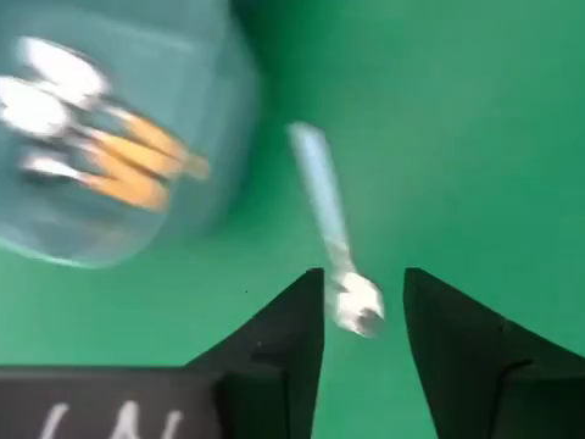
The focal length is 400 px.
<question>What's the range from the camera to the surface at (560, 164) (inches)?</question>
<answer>About 10.0 in</answer>
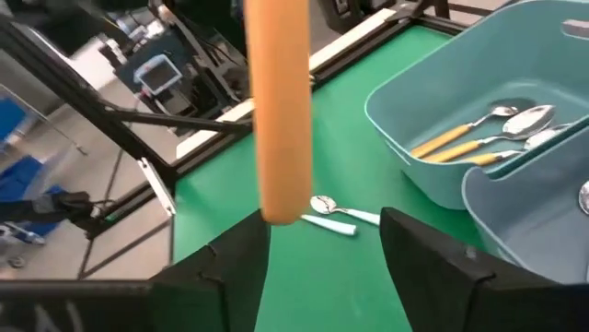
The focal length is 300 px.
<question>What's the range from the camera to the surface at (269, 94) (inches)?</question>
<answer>About 2.9 in</answer>
